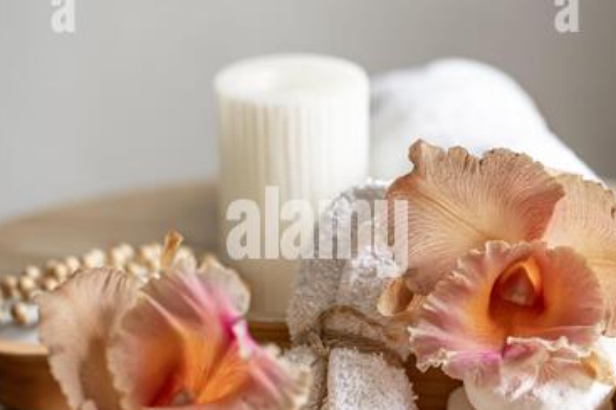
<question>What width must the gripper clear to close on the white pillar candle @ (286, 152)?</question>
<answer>0.084 meters</answer>
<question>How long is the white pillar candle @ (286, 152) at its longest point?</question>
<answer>0.146 meters</answer>
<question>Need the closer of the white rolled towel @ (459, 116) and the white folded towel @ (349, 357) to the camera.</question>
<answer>the white folded towel</answer>
